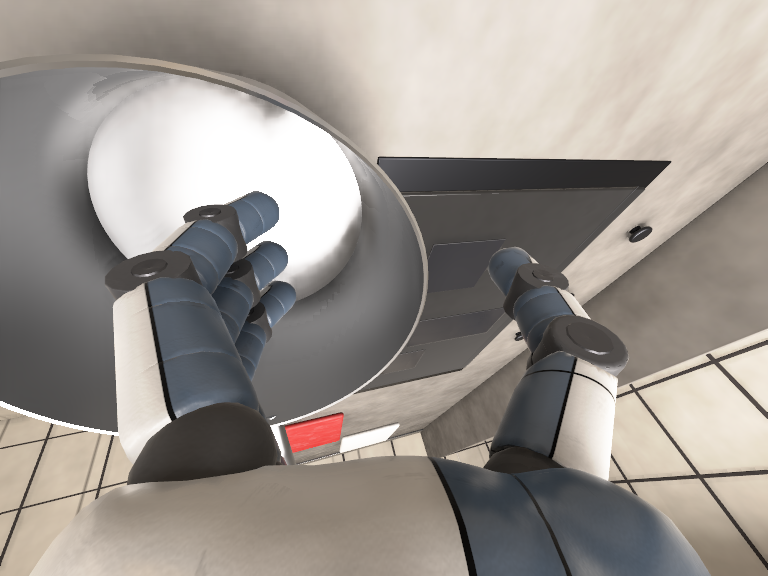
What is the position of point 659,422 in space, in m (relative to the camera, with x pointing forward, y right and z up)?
(1.561, 1.538, -0.751)

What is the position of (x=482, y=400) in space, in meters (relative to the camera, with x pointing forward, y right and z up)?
(1.290, 0.455, -0.519)

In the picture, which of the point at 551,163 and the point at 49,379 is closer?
the point at 49,379

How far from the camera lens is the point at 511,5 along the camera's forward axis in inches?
7.97

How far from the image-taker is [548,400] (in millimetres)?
69

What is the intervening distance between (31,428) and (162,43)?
355.6 cm

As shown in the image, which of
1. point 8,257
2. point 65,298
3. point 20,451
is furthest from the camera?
point 20,451

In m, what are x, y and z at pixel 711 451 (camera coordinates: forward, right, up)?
(1.372, 1.607, -0.802)

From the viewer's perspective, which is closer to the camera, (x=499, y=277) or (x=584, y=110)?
(x=499, y=277)

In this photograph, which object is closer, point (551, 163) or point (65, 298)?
point (65, 298)

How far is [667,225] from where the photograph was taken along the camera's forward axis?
0.53 meters

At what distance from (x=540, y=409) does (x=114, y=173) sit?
0.975 feet

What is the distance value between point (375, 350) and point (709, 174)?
0.59m

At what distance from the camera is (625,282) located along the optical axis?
66.1cm

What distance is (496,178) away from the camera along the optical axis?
327 millimetres

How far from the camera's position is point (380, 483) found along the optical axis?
33 millimetres

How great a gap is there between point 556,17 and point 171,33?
272 millimetres

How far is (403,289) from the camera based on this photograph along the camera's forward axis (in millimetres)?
214

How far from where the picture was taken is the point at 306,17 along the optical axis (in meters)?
0.18

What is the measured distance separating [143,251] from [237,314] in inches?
8.80

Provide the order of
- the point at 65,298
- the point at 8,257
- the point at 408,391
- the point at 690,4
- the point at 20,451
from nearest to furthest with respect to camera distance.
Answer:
the point at 8,257 → the point at 65,298 → the point at 690,4 → the point at 408,391 → the point at 20,451

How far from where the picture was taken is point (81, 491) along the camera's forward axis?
2.03 meters

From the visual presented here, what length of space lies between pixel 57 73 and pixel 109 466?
3.19m
